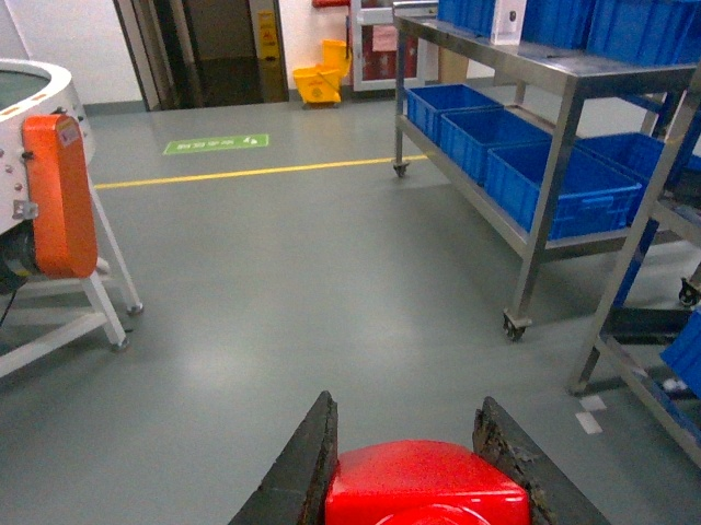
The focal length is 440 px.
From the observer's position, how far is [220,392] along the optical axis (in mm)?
1398

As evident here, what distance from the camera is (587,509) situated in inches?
2.56

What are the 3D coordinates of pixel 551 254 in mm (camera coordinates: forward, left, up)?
(1351, -600, 60)

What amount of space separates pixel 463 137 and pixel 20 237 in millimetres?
1524

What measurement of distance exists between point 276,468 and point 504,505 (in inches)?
1.43

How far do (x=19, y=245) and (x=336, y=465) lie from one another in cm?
137.8

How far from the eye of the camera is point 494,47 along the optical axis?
1.430 m

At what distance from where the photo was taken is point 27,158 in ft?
3.635

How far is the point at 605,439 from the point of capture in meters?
1.236

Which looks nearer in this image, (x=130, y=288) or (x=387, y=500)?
(x=387, y=500)

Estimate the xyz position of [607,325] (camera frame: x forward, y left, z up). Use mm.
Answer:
(1181, -677, -140)

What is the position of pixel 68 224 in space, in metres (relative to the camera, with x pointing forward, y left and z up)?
(1.159, 0.764, 0.130)

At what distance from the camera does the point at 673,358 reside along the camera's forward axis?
3.602 ft

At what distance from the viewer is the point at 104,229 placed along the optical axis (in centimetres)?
150.4

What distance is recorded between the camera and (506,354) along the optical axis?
1.501 m

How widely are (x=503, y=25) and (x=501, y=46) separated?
0.101 metres

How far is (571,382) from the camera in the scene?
53.13 inches

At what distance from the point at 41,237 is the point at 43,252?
0.122 ft

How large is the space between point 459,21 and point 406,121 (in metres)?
0.577

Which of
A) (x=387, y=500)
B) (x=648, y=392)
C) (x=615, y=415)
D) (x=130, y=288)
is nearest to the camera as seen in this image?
(x=387, y=500)

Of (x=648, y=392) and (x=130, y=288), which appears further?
(x=130, y=288)

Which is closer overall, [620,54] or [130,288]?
[620,54]

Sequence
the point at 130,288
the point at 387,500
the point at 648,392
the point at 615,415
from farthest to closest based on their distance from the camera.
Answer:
1. the point at 130,288
2. the point at 615,415
3. the point at 648,392
4. the point at 387,500
